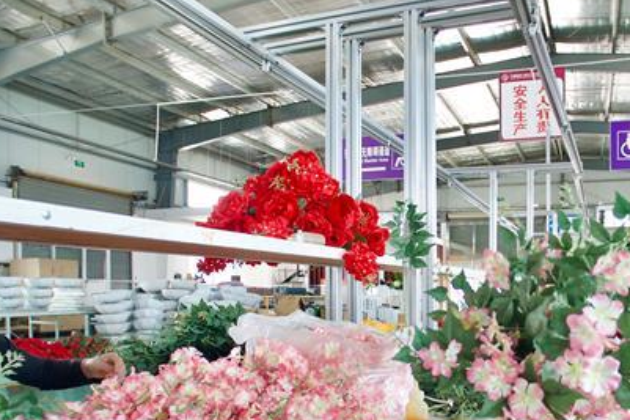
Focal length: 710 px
Q1. Estimate the distance between the camera and the plastic bag near column 343, row 346.
A1. 133.6cm

Q2. the depth at the point at column 211, row 403?
A2. 95.5cm

Q3. How far into the scene is the point at column 582, row 370, counting from the camera?
A3. 74.8cm

Q4. need distance the plastic bag near column 343, row 346 to the point at column 211, row 403
A4. 40.9cm

